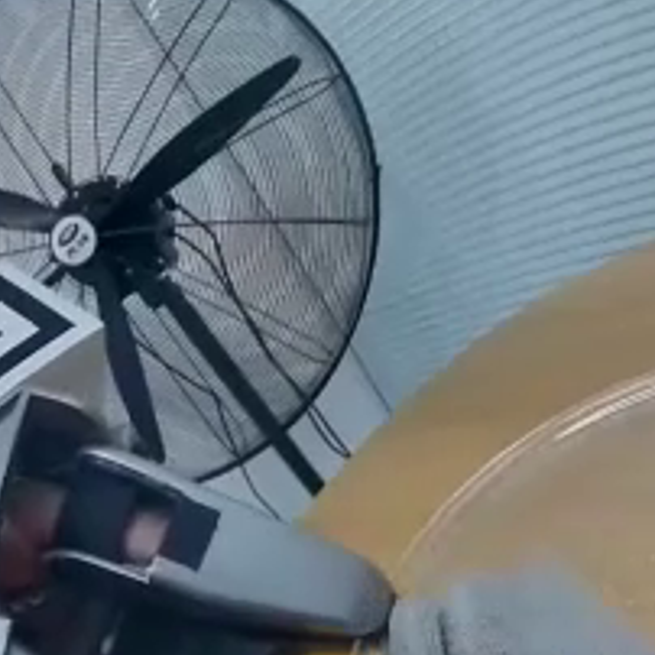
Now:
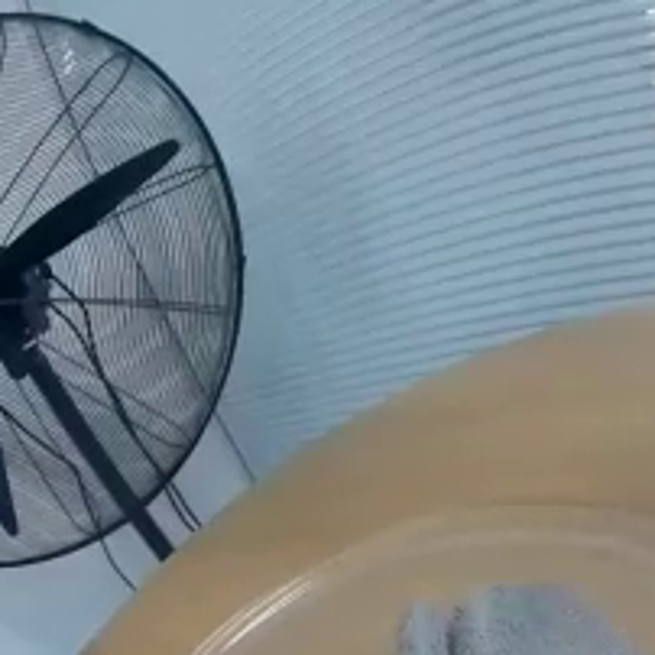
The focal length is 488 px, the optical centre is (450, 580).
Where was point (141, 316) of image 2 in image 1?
[270, 238]
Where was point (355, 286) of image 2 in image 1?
[485, 195]
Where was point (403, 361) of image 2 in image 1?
[539, 269]
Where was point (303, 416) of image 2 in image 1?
[432, 334]
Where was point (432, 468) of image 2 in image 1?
[642, 341]
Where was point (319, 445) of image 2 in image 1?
[499, 334]
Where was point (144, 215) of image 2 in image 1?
[268, 135]
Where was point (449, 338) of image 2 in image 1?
[587, 242]
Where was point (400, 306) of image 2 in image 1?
[534, 211]
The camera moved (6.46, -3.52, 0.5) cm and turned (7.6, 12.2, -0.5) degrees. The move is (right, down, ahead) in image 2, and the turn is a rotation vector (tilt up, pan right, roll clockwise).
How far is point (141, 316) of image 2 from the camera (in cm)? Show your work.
In image 1: (270, 238)
Lens distortion: too large to triangulate
Estimated depth ≈ 58.5 cm
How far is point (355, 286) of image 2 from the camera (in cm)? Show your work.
In image 1: (485, 195)
Lens distortion: too large to triangulate
Estimated depth ≈ 70.2 cm
